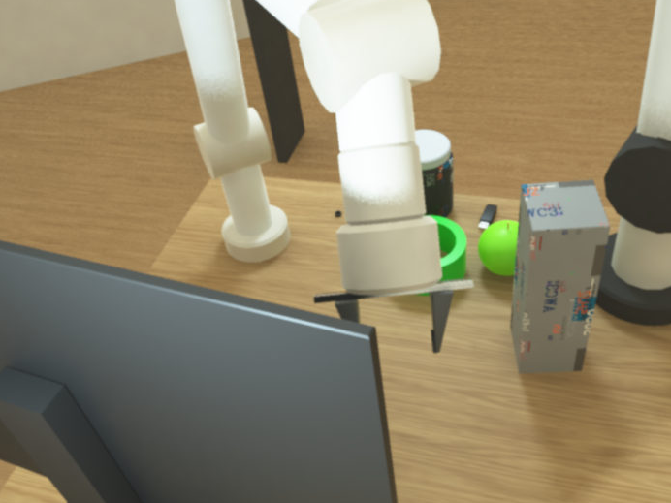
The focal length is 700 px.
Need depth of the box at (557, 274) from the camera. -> Roughly 67.4 cm
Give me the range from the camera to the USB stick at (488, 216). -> Roughly 96.9 cm
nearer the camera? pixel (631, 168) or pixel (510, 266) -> Pixel (631, 168)
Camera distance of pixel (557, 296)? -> Roughly 69.5 cm
